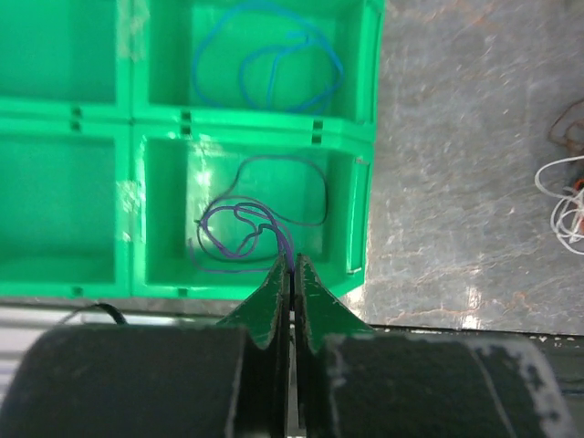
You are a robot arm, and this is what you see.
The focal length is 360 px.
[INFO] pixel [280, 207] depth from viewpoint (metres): 0.327
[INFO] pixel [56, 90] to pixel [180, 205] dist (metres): 0.140
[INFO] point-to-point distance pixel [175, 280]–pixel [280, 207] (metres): 0.115
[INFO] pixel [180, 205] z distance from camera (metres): 0.312
